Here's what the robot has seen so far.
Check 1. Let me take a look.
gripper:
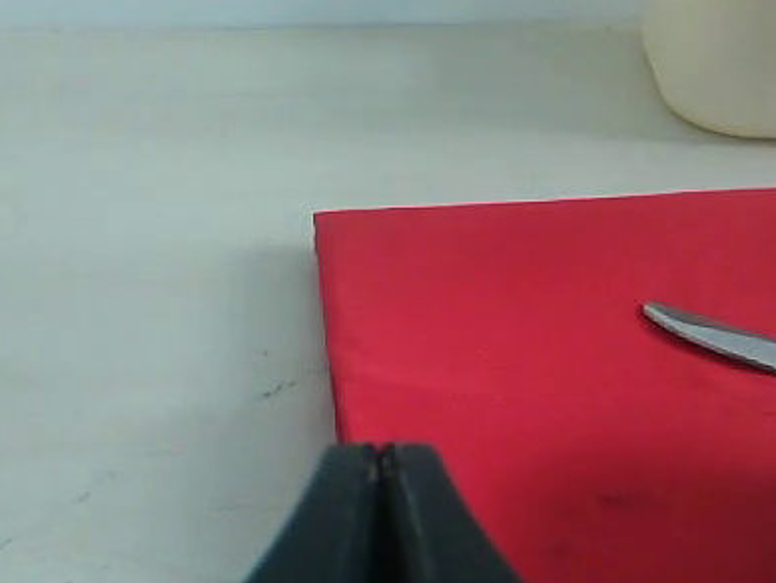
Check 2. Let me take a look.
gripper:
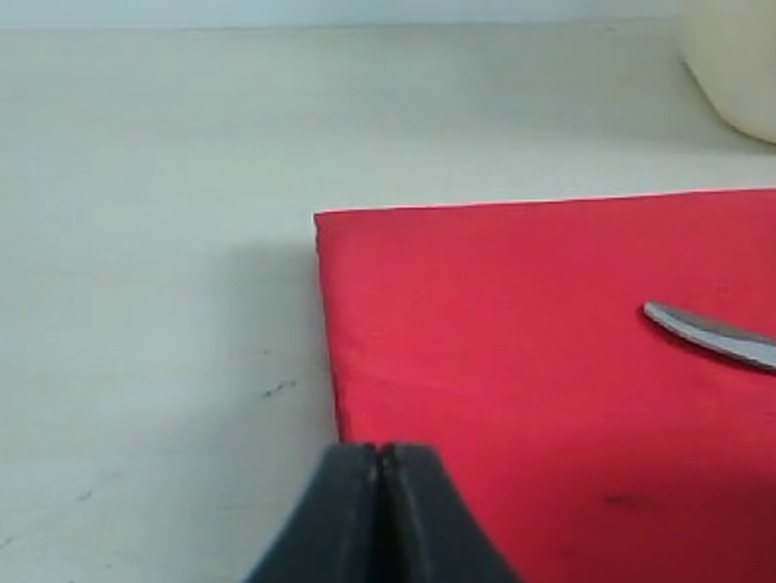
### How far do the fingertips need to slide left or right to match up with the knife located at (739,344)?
Something like 0.13 m to the right.

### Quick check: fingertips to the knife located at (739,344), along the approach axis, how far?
It's 0.23 m.

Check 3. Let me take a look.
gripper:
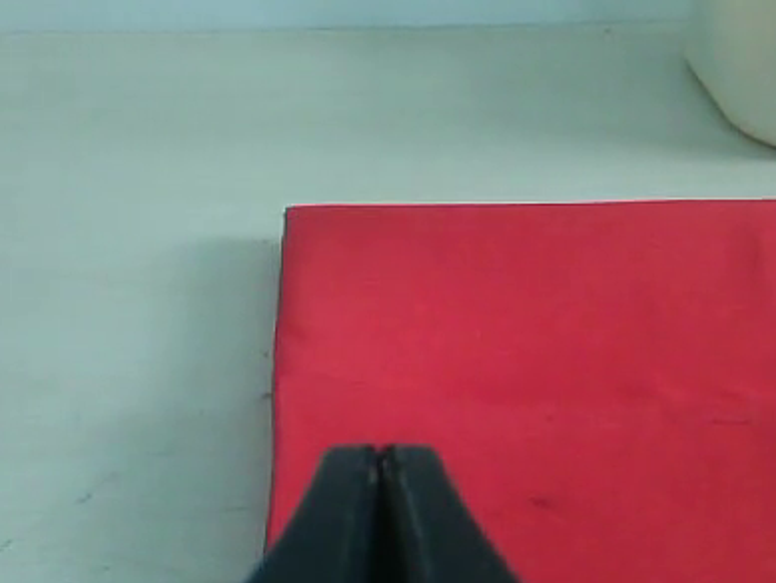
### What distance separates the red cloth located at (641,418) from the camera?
It's 0.36 m away.

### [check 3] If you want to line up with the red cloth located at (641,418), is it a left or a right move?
I'm going with right.

